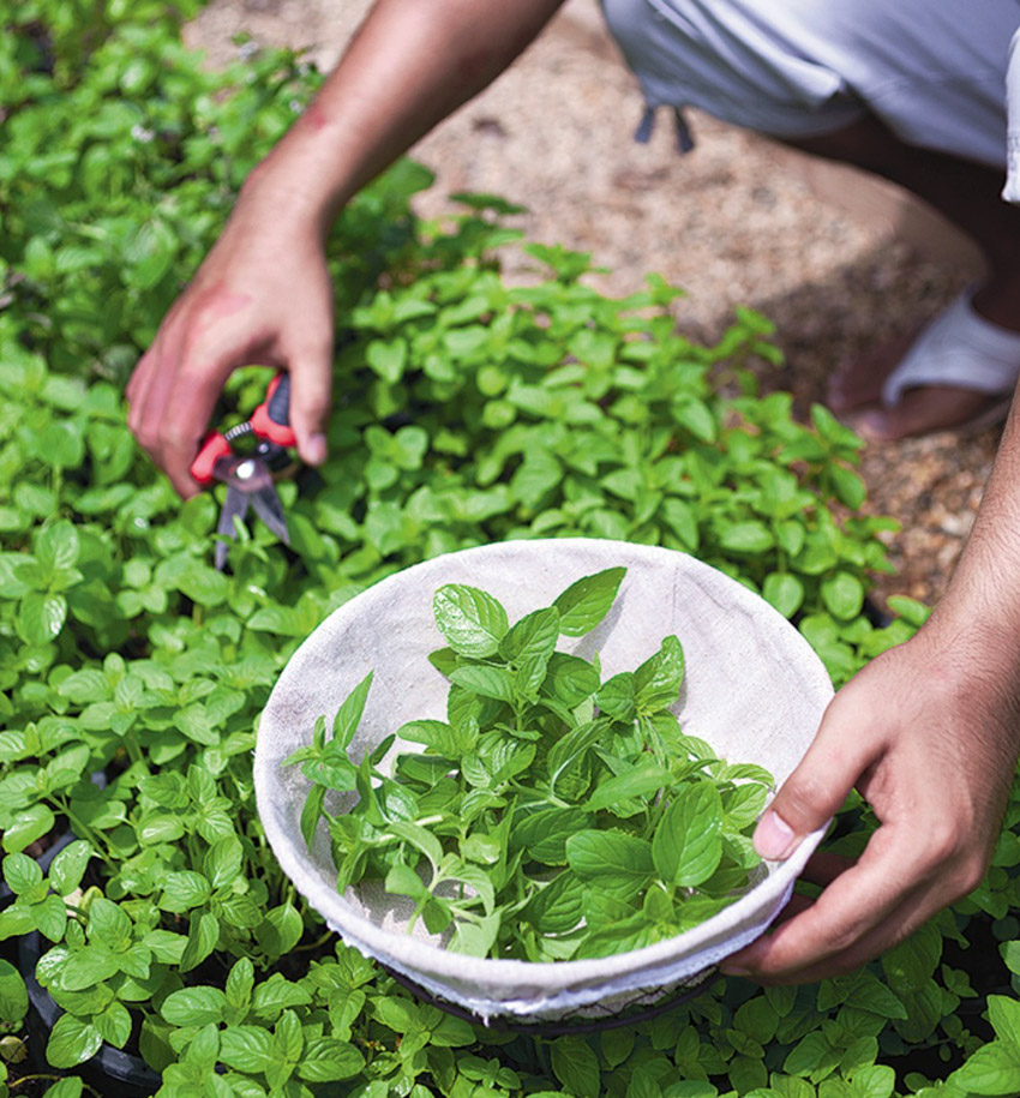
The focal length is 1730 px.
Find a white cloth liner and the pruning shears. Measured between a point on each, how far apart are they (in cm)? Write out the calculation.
White cloth liner: at (715, 707), depth ~ 78.1 cm
Pruning shears: at (251, 465), depth ~ 89.7 cm
Offset across the image ~ 25.4 cm
Depth offset = 89.7 - 78.1 = 11.6 cm
Distance = sqrt(offset across the image**2 + depth offset**2) = sqrt(25.4**2 + 11.6**2) = 27.9 cm
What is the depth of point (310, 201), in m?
0.936
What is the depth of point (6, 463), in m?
0.955
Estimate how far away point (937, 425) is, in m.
1.253
